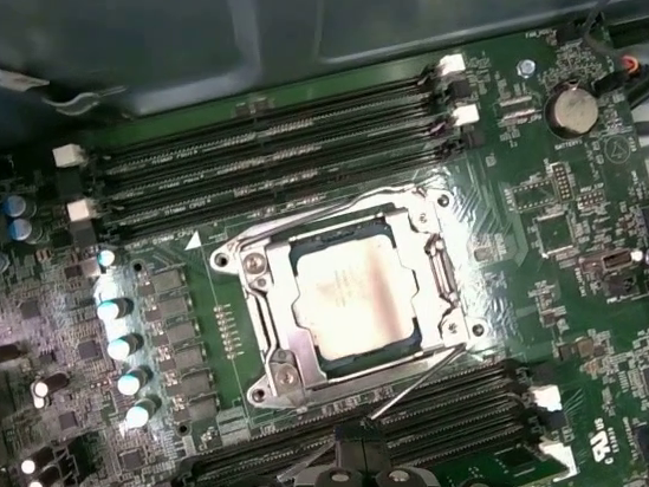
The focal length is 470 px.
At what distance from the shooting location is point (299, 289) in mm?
183

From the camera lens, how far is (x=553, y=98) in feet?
0.658

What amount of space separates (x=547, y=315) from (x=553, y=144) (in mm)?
74

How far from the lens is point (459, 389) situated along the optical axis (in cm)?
19.0

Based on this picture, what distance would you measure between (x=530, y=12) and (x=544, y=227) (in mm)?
89

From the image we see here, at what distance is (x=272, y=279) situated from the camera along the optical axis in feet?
0.604

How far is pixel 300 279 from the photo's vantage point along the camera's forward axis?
0.599ft

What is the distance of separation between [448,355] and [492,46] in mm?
133

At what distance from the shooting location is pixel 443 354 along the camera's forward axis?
19.0cm

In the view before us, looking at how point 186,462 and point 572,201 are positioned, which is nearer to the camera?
point 186,462

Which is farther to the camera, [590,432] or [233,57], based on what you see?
[590,432]

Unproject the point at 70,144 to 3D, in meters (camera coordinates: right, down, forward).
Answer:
(-0.089, -0.035, 0.166)

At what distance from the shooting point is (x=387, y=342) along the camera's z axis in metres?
0.184

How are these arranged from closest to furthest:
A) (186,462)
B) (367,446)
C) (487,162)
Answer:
(367,446) → (186,462) → (487,162)

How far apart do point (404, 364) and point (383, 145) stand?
3.52 inches

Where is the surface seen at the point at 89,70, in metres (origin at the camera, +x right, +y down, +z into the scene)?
(-0.075, -0.055, 0.152)

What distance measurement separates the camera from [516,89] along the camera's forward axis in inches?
7.98

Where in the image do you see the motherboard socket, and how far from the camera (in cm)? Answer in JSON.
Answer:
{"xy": [268, 361], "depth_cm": 18.2}
